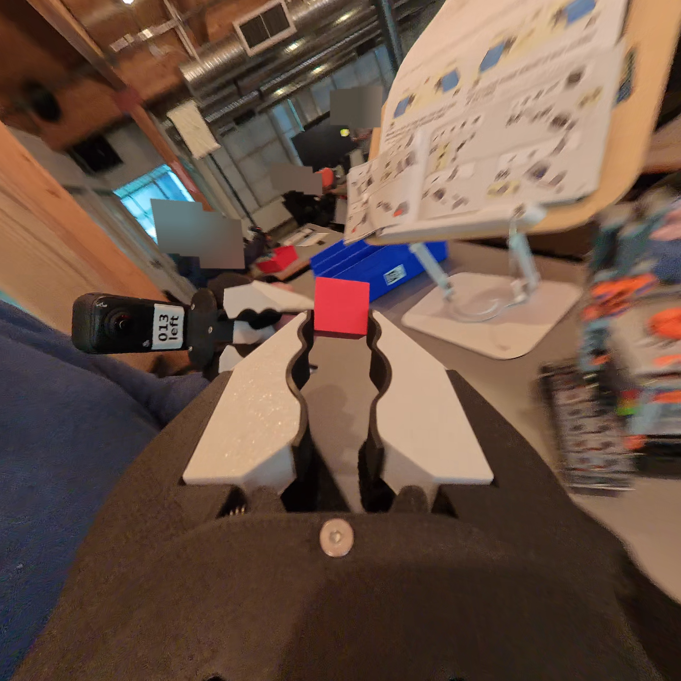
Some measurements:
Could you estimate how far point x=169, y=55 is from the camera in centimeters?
379.6 cm
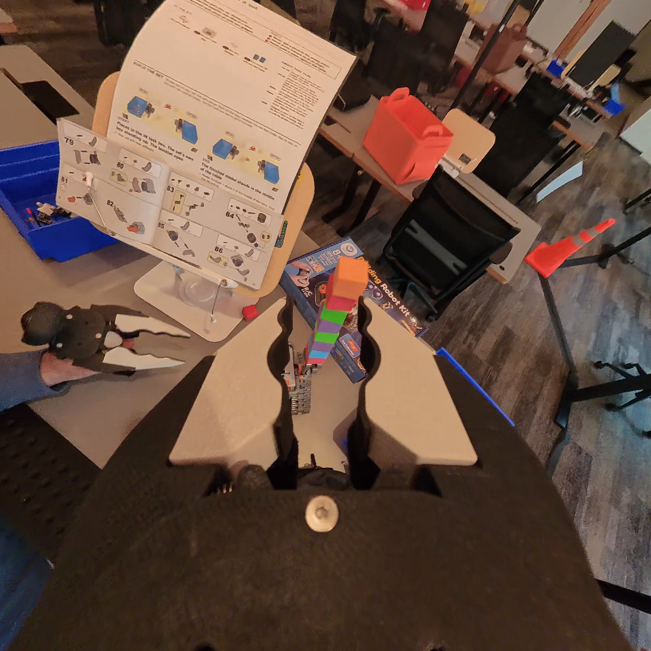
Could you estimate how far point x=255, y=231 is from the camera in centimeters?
43.6 cm
